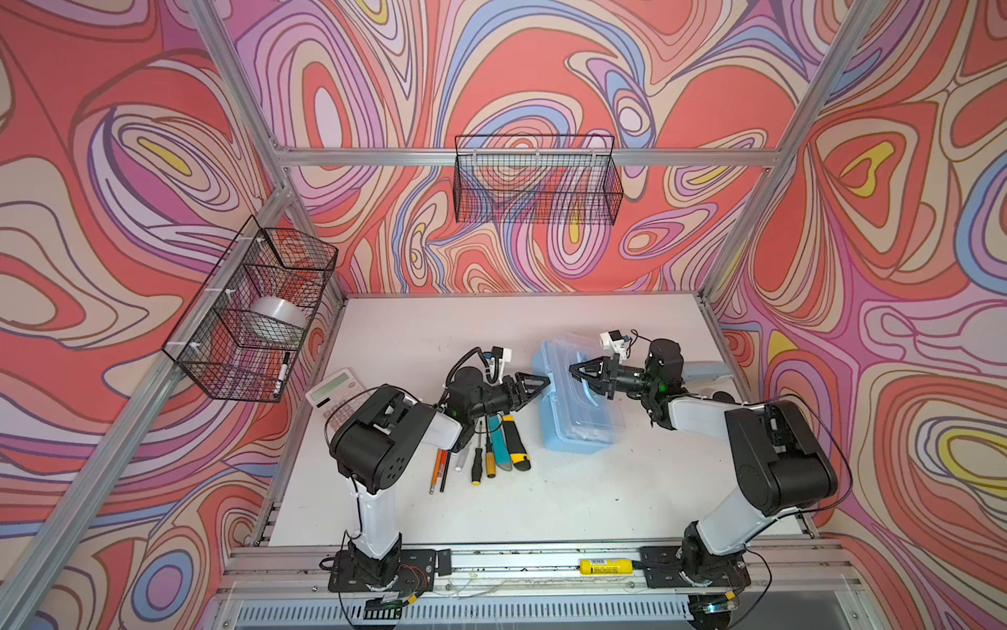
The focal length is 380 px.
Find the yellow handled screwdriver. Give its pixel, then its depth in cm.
(491, 460), 87.4 cm
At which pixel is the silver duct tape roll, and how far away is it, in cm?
(282, 321), 71.4 cm
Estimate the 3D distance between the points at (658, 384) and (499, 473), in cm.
40.1
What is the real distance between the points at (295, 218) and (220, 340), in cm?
44.5
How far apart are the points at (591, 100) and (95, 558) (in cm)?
116.3
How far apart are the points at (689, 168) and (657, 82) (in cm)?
23.5
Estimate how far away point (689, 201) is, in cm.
104.9
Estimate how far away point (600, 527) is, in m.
0.81
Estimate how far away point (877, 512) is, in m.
0.70
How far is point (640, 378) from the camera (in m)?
0.79
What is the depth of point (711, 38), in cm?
77.6
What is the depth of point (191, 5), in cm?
68.7
